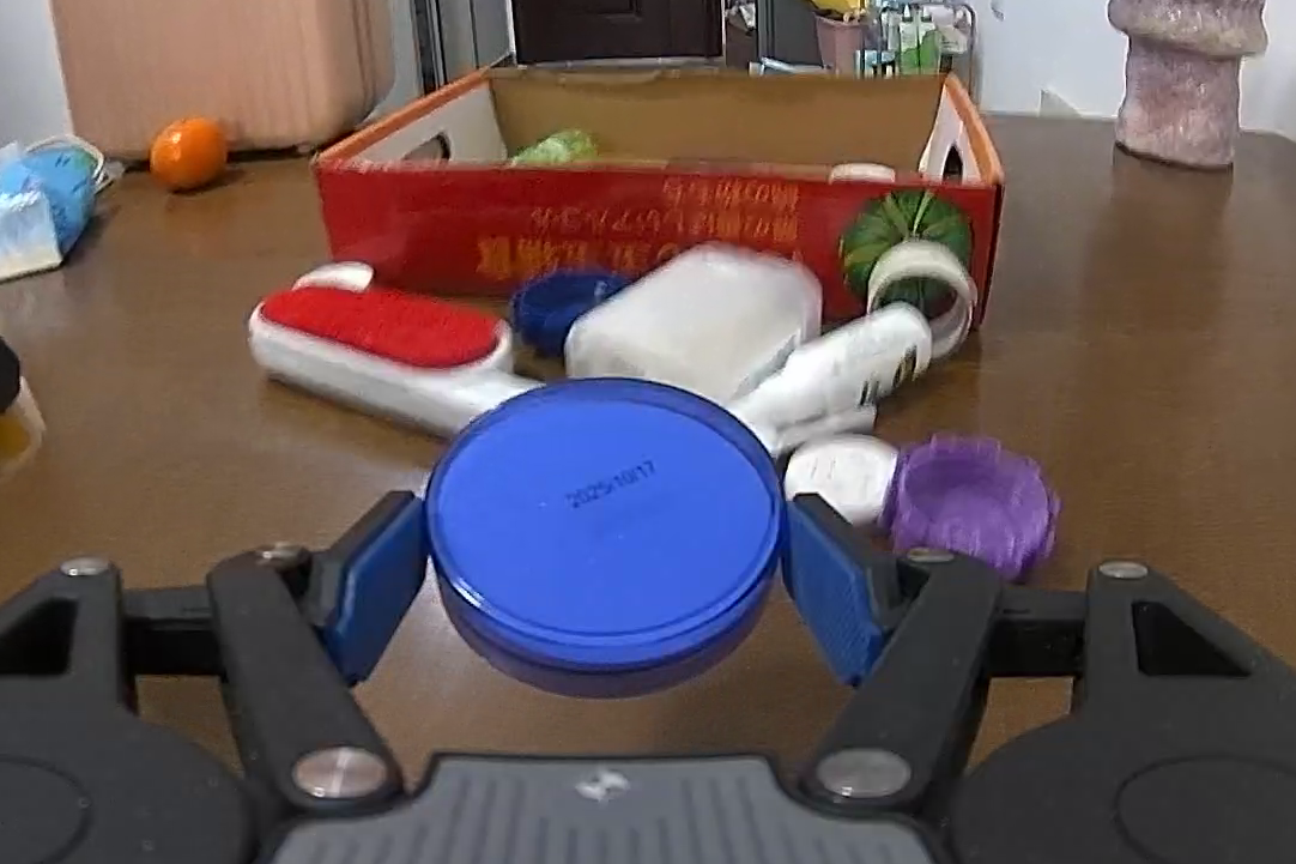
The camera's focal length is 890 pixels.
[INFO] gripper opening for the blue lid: 5.3 centimeters.
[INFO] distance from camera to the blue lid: 13.2 centimeters.
